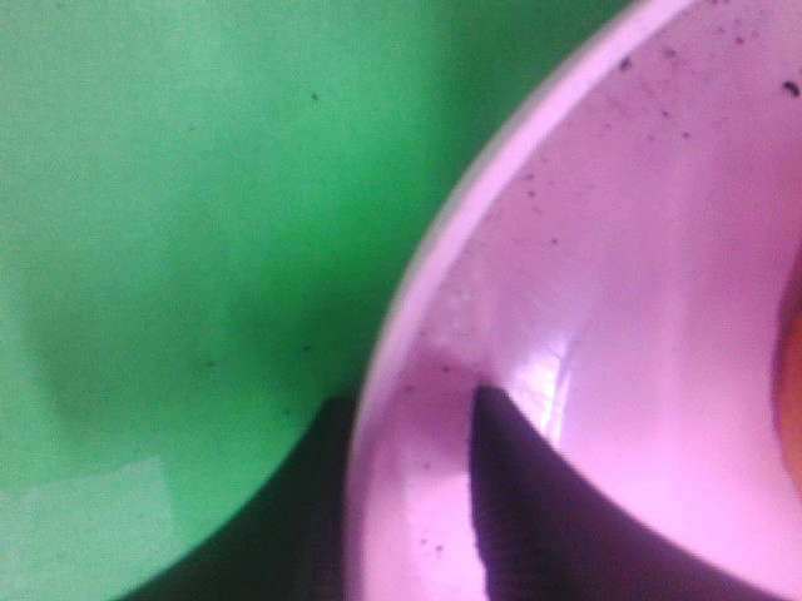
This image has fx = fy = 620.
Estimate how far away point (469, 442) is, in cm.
12.1
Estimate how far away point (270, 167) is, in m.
0.102
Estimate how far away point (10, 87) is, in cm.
9.4
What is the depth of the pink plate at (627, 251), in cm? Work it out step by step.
Physical size ≈ 7.6 cm
Opposite edges: (395, 300), (783, 300)
Size in the image = 783 − 395 = 388 px
Depth = focal length × physical size ÷ size in the image = 620 × 7.6 ÷ 388 = 12.1 cm
